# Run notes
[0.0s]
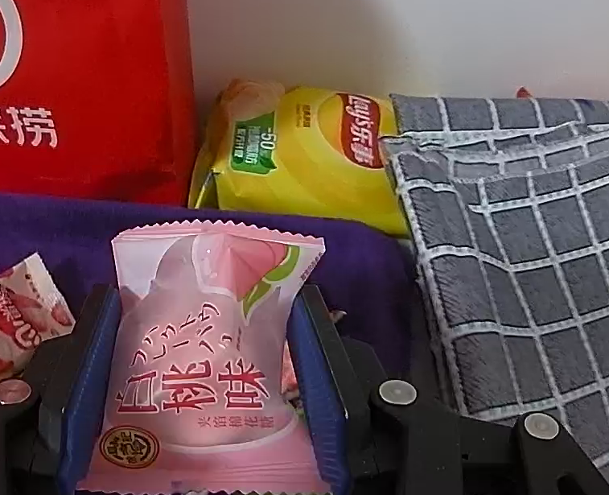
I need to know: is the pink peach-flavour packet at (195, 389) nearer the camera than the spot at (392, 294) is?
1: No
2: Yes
2
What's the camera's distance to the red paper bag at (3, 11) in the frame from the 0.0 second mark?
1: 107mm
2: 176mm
2
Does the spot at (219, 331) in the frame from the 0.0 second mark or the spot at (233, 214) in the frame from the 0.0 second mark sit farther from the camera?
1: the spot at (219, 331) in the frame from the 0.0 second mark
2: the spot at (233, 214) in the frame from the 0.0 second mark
2
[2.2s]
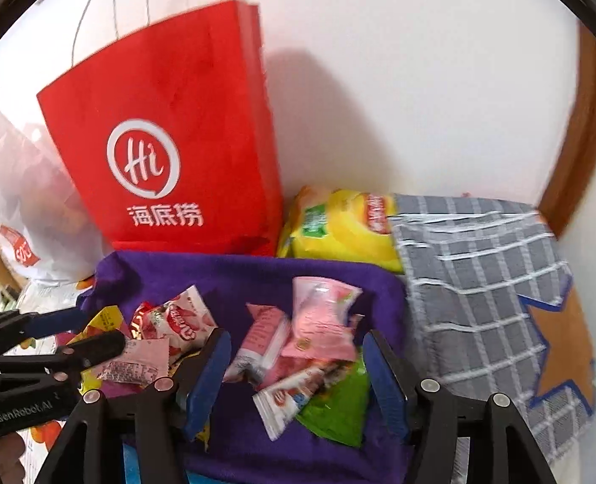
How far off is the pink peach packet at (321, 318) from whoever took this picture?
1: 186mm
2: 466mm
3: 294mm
1
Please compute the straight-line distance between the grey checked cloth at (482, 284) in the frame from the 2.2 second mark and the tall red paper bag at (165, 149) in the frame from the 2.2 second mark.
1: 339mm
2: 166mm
1
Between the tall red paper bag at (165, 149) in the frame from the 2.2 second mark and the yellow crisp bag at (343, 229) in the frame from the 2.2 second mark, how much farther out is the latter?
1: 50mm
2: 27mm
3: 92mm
3
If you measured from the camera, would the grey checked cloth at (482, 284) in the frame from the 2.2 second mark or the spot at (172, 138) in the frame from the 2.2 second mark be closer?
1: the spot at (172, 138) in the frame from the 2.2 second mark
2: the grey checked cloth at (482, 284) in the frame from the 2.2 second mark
1
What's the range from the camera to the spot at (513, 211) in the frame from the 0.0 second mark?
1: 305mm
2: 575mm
1
